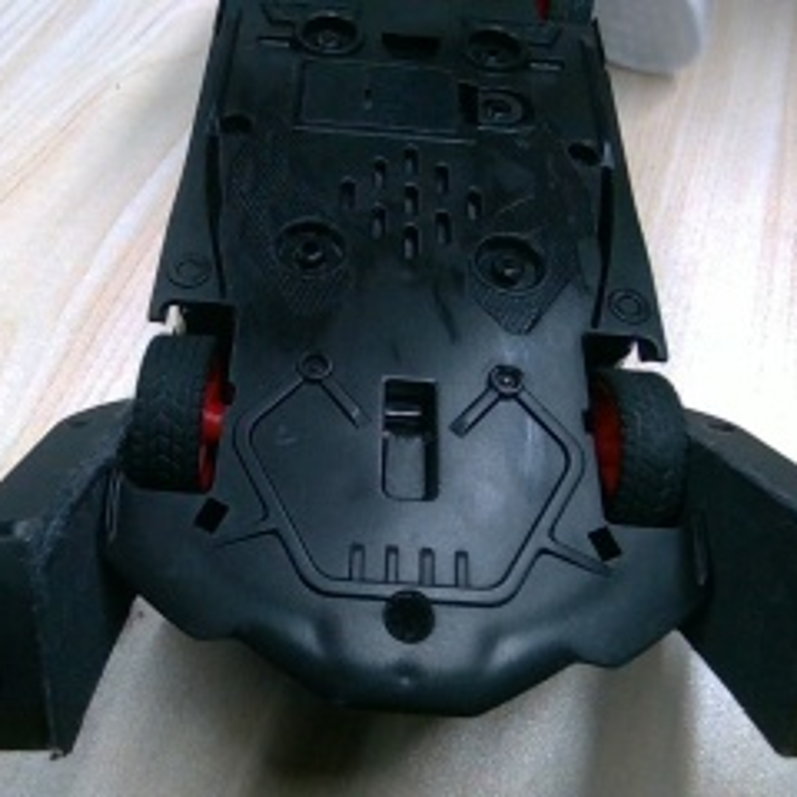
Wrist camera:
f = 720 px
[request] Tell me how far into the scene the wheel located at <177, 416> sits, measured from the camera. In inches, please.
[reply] 3.1 inches
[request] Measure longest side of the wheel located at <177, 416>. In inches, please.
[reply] 0.7 inches
